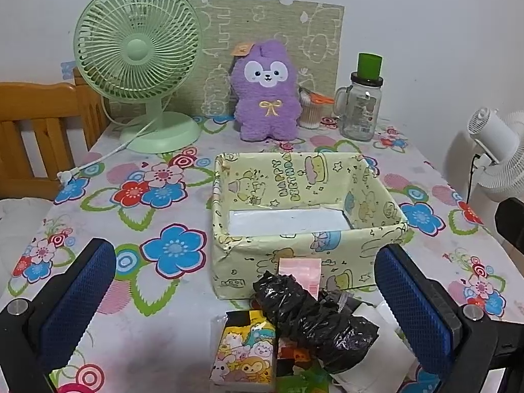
A gripper sweeps horizontally across the image from the left edge to the right edge. Which does it pass first, the green desk fan seen at (137, 39) or the purple plush toy seen at (264, 77)? the green desk fan
To set a cup at the far right of the pair in the image, next to which object should it go, the green lid seen at (367, 62) or the purple plush toy seen at (264, 77)? the green lid
If you tore the picture into two strips with a vertical tear separating the green desk fan seen at (137, 39) from the green lid seen at (367, 62), which strip would the green desk fan seen at (137, 39) be on, the left or right strip? left
